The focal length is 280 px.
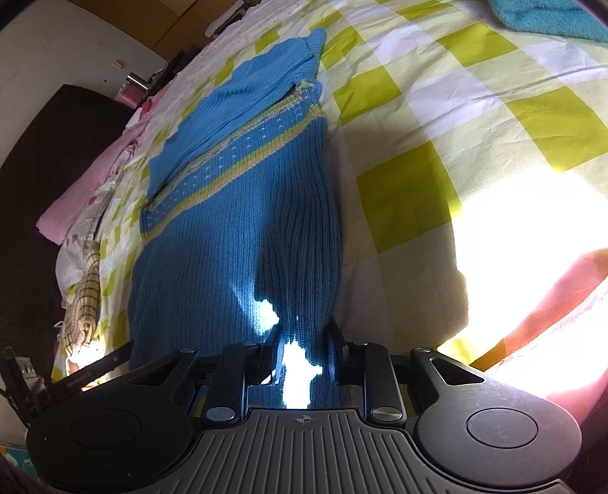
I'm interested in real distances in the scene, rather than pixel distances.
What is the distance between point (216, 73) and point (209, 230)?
1.722 ft

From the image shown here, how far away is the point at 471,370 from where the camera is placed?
70mm

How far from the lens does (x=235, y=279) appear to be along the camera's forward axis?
0.196 m

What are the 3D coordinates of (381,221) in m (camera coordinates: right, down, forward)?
(0.044, -0.024, 0.158)

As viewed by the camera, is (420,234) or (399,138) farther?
(399,138)

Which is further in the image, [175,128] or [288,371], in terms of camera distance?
[175,128]

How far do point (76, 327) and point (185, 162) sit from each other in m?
0.498

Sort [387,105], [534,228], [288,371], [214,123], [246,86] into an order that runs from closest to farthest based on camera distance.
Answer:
[534,228] < [288,371] < [387,105] < [246,86] < [214,123]

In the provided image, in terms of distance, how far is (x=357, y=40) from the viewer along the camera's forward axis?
0.749 feet

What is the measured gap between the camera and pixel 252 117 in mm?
285

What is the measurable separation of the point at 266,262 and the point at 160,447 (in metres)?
0.143

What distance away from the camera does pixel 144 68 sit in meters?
1.622

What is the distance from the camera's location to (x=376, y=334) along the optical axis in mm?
141

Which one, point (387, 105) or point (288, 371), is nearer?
point (288, 371)

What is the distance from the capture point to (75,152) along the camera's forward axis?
100.1 centimetres

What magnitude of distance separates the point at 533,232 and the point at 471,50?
15.8 cm

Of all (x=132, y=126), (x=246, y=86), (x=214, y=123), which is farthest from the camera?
(x=132, y=126)

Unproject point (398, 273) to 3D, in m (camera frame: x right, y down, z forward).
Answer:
(0.049, 0.005, 0.143)

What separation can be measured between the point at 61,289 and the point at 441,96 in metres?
1.200

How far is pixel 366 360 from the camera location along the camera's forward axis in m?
0.085

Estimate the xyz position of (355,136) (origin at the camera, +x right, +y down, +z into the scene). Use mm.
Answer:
(37, -92, 190)

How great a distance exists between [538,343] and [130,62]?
2.606 m

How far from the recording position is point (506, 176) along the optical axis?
0.370ft
